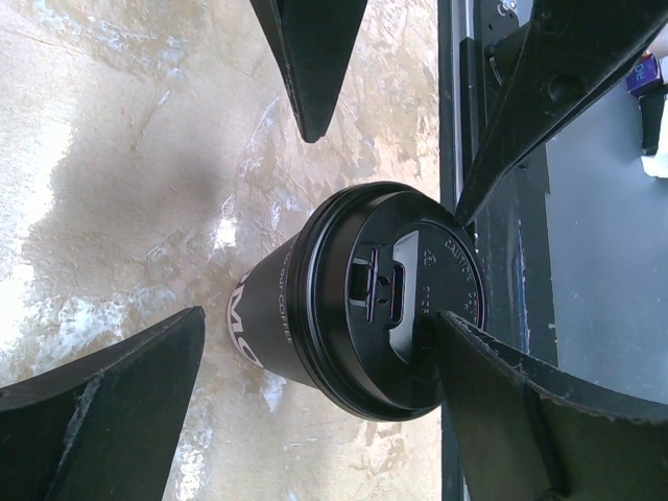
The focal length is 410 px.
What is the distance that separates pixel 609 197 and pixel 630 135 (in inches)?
6.67

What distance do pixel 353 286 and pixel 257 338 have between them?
0.068 metres

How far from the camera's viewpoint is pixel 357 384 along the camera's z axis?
126mm

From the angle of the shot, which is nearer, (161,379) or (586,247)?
(161,379)

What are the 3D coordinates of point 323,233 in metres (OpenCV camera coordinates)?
(-0.006, -0.007, 0.133)

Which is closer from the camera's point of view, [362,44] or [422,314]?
[422,314]

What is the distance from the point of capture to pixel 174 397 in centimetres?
12.1

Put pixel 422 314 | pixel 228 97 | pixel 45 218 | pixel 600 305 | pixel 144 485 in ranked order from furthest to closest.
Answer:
pixel 600 305
pixel 228 97
pixel 45 218
pixel 422 314
pixel 144 485

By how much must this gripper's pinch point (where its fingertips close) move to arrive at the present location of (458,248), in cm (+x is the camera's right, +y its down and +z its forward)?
(5.5, -2.6, 1.5)

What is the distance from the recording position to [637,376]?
0.474m

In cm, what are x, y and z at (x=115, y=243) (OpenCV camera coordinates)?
(-11.3, -0.5, 20.3)

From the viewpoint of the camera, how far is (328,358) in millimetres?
126

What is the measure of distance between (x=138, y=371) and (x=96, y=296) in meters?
0.118

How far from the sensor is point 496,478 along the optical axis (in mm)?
93

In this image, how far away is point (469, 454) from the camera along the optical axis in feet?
0.364

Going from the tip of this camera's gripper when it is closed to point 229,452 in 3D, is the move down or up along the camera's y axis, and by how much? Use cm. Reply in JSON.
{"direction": "down", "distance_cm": 8.1}

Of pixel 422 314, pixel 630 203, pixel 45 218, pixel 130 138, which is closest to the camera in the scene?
pixel 422 314

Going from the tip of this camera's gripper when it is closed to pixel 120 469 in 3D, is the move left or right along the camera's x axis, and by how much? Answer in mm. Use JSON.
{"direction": "left", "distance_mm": 41}

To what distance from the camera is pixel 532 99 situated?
100 mm

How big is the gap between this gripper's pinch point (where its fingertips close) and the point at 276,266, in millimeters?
29

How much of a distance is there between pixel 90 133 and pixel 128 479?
0.179m

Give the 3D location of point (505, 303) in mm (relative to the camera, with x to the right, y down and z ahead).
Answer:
(149, 45, 366)

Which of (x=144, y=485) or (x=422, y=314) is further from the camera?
(x=422, y=314)

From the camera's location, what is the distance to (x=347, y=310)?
120 millimetres

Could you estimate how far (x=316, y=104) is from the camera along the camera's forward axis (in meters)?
0.178

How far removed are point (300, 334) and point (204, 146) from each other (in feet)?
0.520

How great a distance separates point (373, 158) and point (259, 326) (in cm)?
18.9
